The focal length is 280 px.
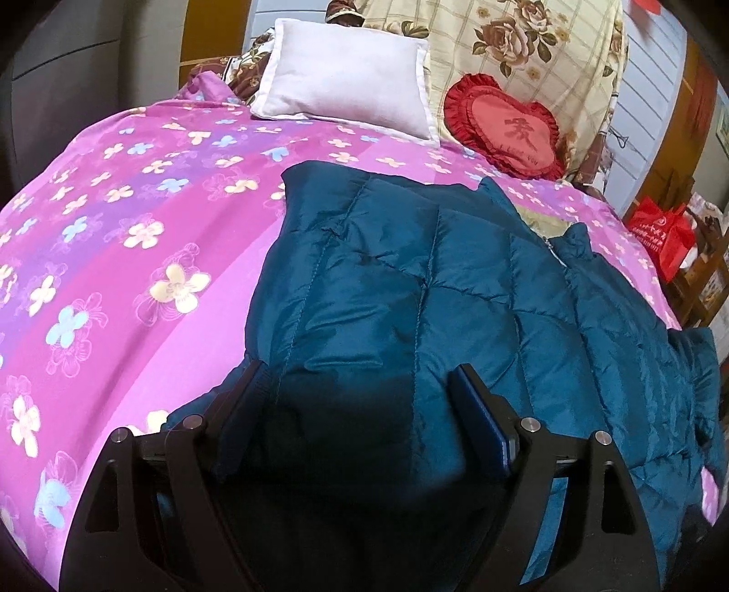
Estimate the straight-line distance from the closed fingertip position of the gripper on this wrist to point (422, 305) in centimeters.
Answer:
4.3

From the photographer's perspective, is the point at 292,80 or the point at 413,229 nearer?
the point at 413,229

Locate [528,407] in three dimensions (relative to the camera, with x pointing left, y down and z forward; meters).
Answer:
(-0.080, 0.052, 0.110)

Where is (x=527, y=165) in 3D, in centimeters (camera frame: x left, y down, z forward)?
(-49.9, -40.0, 66.8)

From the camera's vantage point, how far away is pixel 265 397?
0.10 meters

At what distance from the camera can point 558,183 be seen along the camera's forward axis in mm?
678

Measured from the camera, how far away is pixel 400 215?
0.17m

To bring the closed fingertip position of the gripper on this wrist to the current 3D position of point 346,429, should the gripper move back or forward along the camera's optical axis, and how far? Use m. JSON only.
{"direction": "back", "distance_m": 0.036}

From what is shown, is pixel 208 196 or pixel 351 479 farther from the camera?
pixel 208 196

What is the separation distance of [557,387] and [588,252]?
27.1 cm

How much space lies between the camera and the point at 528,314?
5.71 inches

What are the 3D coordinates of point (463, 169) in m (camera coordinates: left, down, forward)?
(-0.189, -0.241, 0.459)

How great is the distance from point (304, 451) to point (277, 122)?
0.52 meters

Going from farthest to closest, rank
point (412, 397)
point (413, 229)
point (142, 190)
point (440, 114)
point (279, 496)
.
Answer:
point (440, 114), point (142, 190), point (413, 229), point (412, 397), point (279, 496)

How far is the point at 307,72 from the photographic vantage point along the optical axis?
447 mm

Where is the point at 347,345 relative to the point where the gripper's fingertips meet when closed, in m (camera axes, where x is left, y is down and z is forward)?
(0.005, -0.016, -0.019)

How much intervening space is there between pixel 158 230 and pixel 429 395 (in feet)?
0.75

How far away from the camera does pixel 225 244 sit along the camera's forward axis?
0.19 m

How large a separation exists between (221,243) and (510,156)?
81.5 centimetres

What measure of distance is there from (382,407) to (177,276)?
0.15m

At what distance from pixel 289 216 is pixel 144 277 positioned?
11.1 cm

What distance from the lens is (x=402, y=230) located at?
157 mm

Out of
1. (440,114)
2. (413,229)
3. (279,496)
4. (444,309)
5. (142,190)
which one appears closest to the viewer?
(279,496)

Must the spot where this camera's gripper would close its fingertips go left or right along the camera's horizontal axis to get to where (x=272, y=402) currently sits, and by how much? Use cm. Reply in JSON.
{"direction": "left", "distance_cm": 3.4}

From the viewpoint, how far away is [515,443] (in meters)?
0.06

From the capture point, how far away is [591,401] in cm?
11.0

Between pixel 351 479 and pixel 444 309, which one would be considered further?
pixel 444 309
